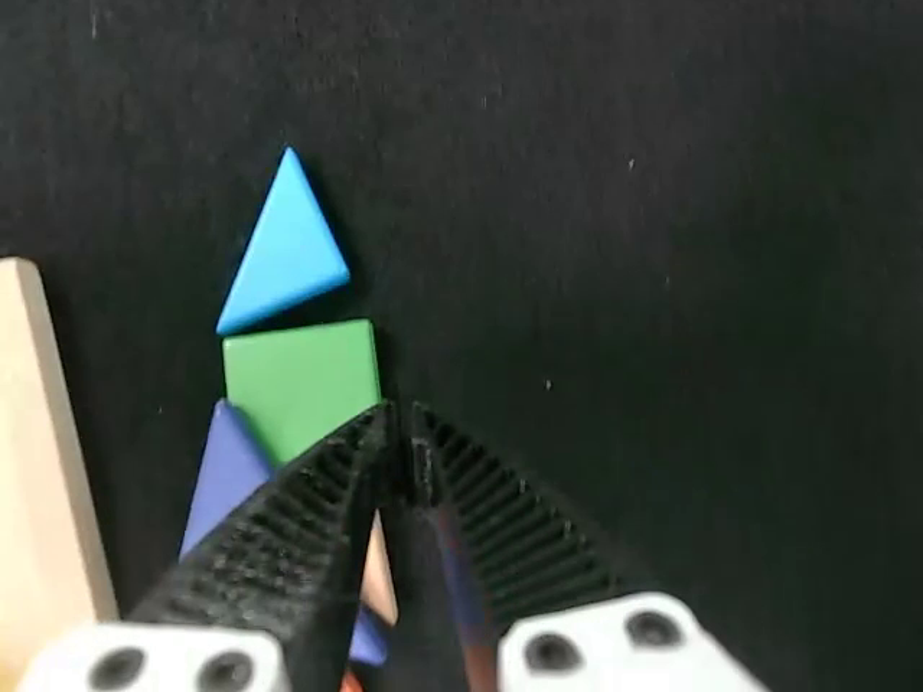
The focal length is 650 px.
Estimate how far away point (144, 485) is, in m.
0.16
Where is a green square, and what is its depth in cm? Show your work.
Position in the image: (300, 378)
Edges: (231, 403), (380, 383)
Apparent size = sqrt((380 - 231)**2 + (403 - 383)**2) = 150 px
True size ~ 3.6 cm
Distance = focal length * true size / apparent size = 650 * 3.6 / 150 = 15.6 cm
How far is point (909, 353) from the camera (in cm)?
16.3
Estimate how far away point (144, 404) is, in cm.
16.6
